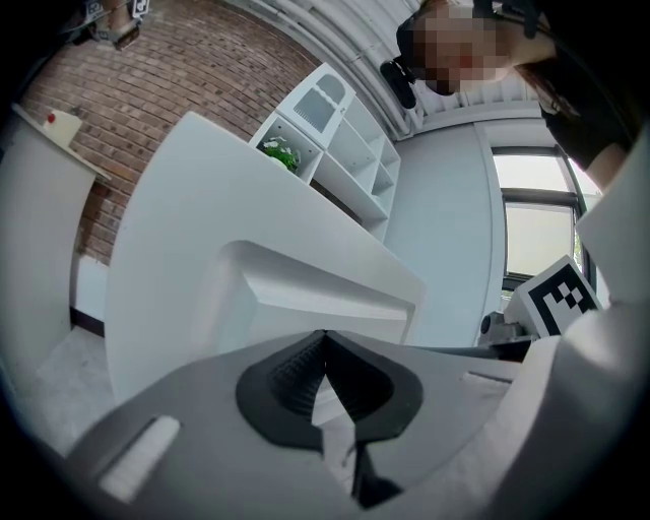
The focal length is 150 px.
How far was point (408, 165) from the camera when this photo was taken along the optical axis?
151.8 cm

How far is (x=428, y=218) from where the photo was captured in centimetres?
121.2

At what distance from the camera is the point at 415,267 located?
117.7 cm

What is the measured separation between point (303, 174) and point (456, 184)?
139.7 cm

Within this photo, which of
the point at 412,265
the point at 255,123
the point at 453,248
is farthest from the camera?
the point at 412,265

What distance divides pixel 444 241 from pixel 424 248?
7.00 inches

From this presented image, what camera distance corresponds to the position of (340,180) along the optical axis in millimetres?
868

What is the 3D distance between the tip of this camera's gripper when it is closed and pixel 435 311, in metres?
1.223

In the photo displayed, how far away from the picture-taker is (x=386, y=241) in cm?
145.9

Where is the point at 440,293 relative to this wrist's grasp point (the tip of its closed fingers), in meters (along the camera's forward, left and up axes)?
(0.866, -0.853, -0.216)

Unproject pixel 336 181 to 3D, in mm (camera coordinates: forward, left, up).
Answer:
(892, -72, 471)

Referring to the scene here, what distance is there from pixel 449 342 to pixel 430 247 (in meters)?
0.752

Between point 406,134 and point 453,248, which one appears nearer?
point 453,248

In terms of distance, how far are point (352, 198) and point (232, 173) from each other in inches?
41.30

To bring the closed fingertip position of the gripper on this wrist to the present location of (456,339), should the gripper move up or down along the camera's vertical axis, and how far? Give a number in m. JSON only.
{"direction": "down", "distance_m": 0.514}

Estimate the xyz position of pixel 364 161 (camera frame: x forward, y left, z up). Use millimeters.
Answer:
(1029, -293, 718)

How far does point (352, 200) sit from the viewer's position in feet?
3.472

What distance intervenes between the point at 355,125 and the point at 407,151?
103.7 cm

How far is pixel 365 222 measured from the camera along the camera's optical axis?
1.278 meters

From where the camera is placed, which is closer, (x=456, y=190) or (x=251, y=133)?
(x=251, y=133)

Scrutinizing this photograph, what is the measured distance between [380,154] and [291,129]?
0.728 metres

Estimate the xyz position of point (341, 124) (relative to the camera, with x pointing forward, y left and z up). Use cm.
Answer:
(77.0, -10.3, 82.1)

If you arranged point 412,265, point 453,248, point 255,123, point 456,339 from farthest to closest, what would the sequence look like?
point 412,265 > point 453,248 > point 456,339 > point 255,123

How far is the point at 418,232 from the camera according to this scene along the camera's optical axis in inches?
48.98

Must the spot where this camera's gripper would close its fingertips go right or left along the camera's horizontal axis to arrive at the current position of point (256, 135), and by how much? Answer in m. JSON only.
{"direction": "left", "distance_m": 0.269}

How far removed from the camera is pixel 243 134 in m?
0.673

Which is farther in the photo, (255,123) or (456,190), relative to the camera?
(456,190)
